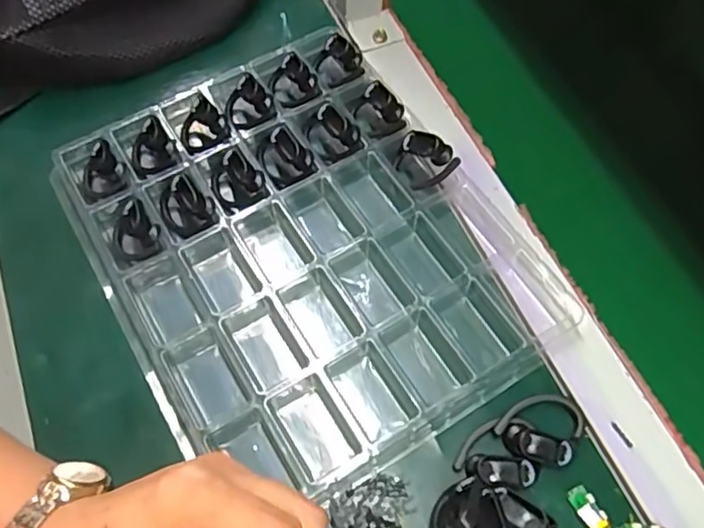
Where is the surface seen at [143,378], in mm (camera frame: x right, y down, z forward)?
(-128, 70, 378)

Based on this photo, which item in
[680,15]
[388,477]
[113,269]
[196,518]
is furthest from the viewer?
[680,15]

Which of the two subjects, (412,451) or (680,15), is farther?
(680,15)

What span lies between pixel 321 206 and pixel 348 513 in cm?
20.1

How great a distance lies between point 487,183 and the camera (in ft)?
1.422

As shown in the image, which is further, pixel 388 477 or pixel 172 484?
pixel 388 477

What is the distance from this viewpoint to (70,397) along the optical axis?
1.245 feet

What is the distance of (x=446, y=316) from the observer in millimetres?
391

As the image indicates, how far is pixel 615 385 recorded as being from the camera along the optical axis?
36.8 cm

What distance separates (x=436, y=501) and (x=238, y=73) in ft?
1.059

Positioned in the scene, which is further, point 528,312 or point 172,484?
point 528,312

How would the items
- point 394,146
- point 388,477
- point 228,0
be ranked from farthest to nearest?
point 228,0 → point 394,146 → point 388,477

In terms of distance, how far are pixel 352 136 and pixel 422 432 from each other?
199mm

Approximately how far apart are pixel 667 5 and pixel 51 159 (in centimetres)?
67.0

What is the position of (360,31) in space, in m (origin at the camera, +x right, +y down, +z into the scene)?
(0.007, -0.192, 0.508)

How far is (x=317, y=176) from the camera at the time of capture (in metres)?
0.413

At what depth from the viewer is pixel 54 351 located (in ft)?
1.282

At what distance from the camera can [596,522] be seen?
1.082ft

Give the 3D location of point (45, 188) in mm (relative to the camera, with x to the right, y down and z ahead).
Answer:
(-220, -54, 443)

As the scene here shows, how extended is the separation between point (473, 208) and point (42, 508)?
0.990ft

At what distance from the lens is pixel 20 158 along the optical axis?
17.74 inches

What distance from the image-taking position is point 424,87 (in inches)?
18.97

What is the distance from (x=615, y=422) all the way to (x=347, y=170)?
0.770 feet
